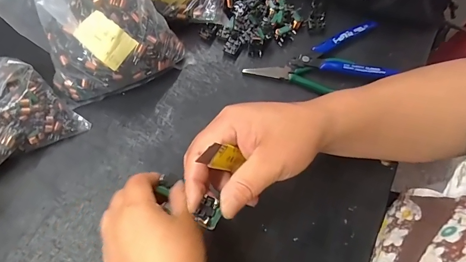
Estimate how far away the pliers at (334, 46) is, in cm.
39.4
